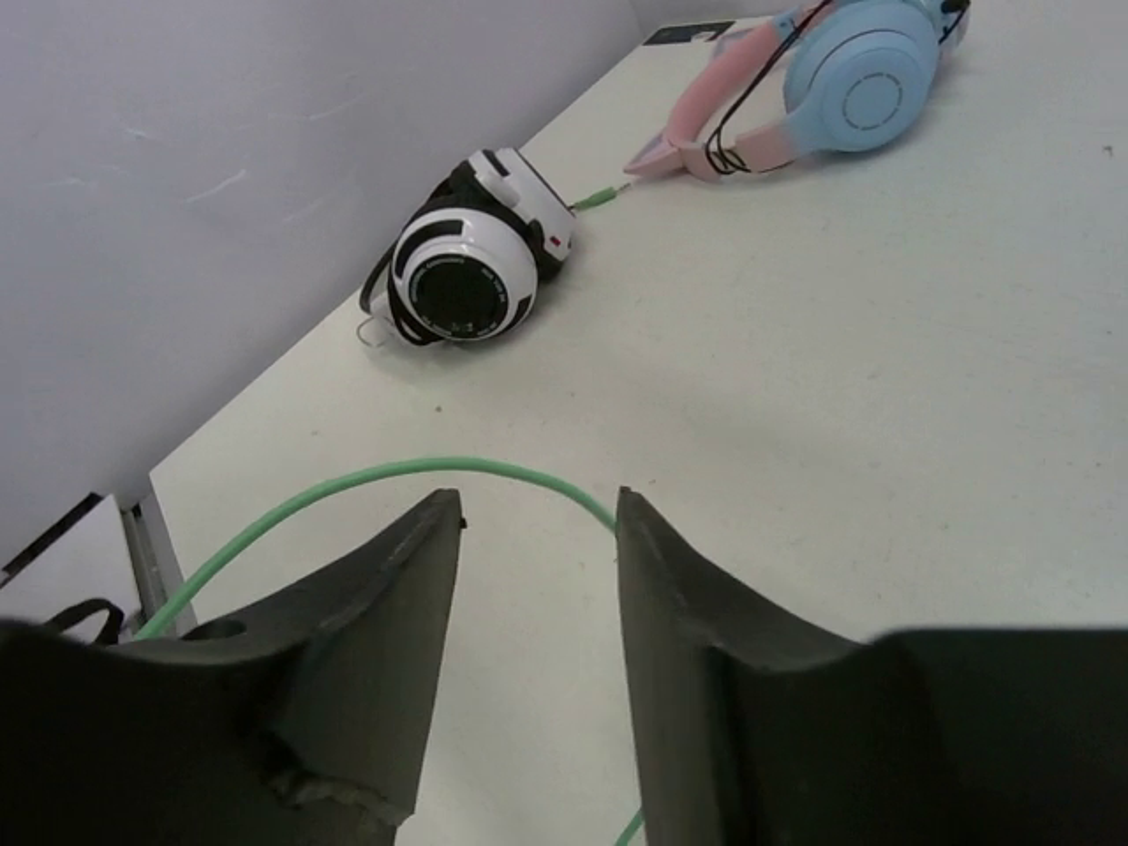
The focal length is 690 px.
What's the overall length of the headphones at pixel (467, 263)? [inches]
5.9
how wide is the headphones at pixel (467, 263), more than 9 inches? Answer yes or no.
no
